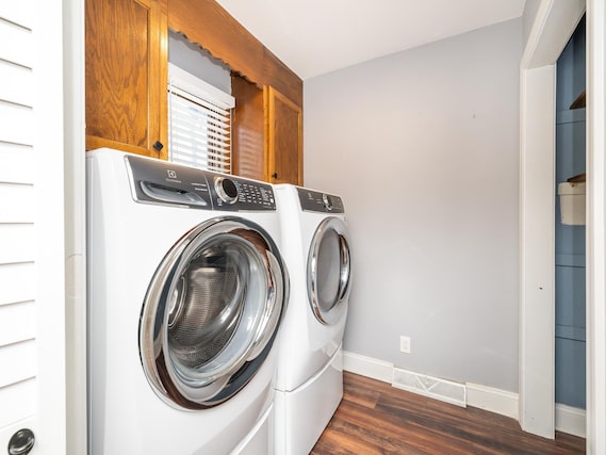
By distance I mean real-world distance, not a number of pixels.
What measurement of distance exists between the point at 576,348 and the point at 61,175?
7.53 feet

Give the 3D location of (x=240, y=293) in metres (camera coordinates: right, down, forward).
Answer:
(-0.24, 0.25, 1.05)

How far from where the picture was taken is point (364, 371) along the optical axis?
2.02 m

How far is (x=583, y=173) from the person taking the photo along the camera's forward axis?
55.9 inches

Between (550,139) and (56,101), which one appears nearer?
(56,101)

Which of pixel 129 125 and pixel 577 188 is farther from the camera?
pixel 577 188

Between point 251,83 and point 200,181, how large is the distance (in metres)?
1.33

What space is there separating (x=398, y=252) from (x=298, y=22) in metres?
1.60

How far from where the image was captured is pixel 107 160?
2.13ft

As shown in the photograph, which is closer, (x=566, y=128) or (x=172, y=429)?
(x=172, y=429)

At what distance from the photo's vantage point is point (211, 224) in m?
0.80

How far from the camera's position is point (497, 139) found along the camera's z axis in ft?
5.37

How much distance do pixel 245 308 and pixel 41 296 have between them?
655 millimetres

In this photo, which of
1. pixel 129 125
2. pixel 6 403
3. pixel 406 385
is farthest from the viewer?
pixel 406 385

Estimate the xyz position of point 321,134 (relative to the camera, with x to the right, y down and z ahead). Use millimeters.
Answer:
(149, -760, 2237)

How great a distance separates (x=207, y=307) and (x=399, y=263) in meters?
1.41

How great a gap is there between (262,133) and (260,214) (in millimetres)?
1109

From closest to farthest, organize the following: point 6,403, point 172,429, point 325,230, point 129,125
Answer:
point 6,403
point 172,429
point 129,125
point 325,230

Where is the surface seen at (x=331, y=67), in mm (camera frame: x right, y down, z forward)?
(225, -1248, 2128)

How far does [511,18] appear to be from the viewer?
1589 millimetres

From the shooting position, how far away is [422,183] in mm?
1844

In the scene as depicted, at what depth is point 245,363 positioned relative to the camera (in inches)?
36.9

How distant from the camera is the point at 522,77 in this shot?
150 cm
